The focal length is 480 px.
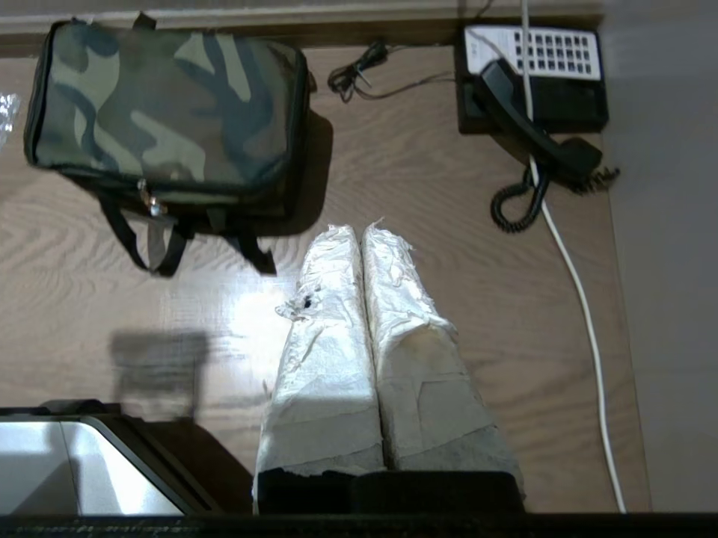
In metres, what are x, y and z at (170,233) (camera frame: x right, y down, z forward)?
(-0.276, -0.052, 0.681)

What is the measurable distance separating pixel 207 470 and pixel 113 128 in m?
0.45

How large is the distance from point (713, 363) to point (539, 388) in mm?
196

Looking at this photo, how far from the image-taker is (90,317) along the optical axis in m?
0.66

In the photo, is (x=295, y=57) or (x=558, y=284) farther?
(x=558, y=284)

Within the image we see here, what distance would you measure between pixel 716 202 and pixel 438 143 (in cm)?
35.1

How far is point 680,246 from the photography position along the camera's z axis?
58.5 centimetres

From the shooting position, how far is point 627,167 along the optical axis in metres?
0.68

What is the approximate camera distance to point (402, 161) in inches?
28.83

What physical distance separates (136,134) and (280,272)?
10.38 inches

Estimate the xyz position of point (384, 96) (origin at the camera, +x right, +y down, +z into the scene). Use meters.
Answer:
(0.037, -0.269, 0.752)

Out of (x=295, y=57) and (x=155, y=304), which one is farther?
(x=155, y=304)

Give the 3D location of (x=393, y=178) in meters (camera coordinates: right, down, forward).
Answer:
(0.049, -0.135, 0.726)

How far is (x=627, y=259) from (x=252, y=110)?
1.756 ft

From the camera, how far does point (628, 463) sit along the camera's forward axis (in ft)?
2.14

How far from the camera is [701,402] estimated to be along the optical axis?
555mm

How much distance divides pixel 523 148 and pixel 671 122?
0.614ft

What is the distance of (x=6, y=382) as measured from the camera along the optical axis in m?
0.63

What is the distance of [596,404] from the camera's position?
0.67 metres

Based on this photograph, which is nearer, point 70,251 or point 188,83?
point 188,83

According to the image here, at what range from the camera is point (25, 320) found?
25.59 inches
